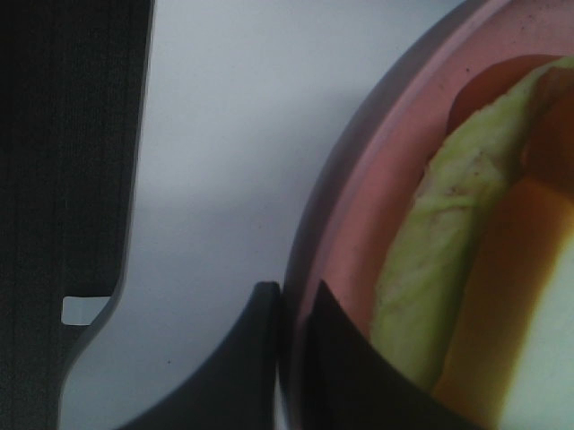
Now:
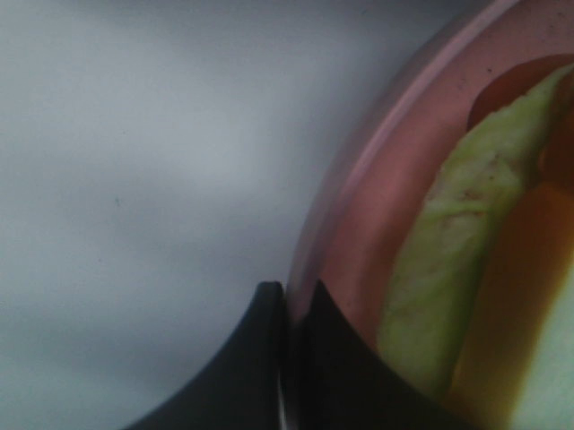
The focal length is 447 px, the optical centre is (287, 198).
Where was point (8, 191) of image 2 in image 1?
[334, 107]
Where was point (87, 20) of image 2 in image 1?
out of view
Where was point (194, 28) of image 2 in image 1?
out of view
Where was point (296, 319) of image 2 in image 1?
on the gripper
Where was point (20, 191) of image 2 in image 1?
[340, 106]
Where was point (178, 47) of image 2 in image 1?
out of view
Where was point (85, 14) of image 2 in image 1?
out of view
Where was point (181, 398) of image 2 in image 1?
on the gripper
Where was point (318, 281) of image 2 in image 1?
on the gripper
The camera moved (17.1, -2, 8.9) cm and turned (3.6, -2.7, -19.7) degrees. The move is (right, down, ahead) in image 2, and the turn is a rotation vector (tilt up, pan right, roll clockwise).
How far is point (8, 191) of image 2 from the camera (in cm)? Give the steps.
Same point in image 1: (334, 107)
Lens distortion: small
With the camera's turn undone = (334, 107) rotated by (-3.6, 2.7, 19.7) degrees = (378, 159)
Shift in x = 378 - 8 = 370 px
Pixels from centre = 378 - 287 = 91 px
Depth = (focal length * move right - pixels from centre * move ahead) / shift = (447 * 17.1 - 91 * 8.9) / 370 = (7643.7 - 809.9) / 370 = 6833.8 / 370 = 18.5 cm
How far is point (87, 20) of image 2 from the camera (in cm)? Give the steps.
Same point in image 1: out of view, so can't triangulate
Depth by eye: about 18.0 cm
